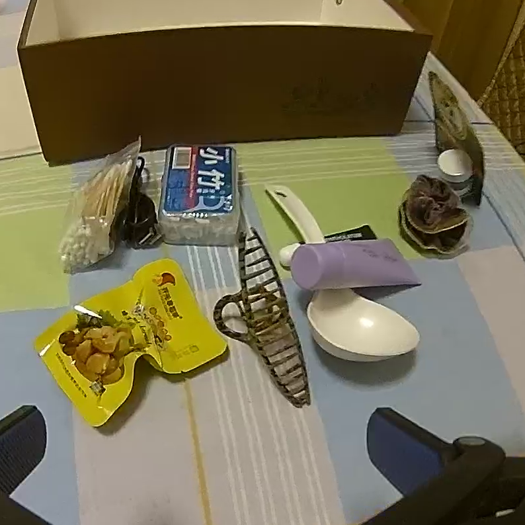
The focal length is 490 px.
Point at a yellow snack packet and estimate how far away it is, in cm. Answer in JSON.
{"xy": [151, 317], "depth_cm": 31.2}
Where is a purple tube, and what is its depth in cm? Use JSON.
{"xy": [335, 263], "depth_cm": 29.0}
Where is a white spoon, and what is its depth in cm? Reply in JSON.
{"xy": [350, 326], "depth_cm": 30.5}
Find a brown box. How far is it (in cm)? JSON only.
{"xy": [184, 42], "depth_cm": 33.2}
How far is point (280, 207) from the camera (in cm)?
38.3
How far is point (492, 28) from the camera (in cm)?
84.9
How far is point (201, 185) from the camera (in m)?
0.353
